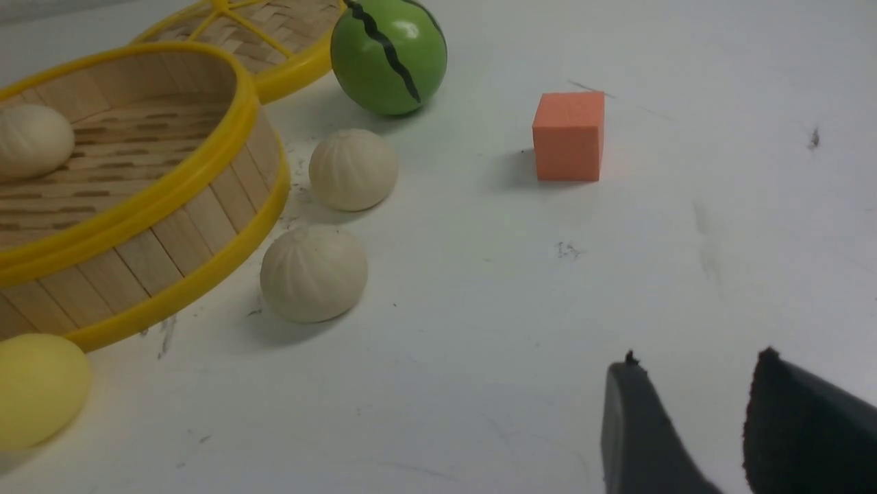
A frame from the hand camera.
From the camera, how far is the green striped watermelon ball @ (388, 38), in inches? 14.8 in
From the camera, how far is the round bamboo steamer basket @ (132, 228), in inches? 11.5 in
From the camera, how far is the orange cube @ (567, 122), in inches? 12.6 in
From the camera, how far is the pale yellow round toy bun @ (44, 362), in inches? 10.8 in
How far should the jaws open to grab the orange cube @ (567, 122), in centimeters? 3.6 cm
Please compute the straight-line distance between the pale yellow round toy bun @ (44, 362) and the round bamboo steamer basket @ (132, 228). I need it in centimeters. 6.9 cm
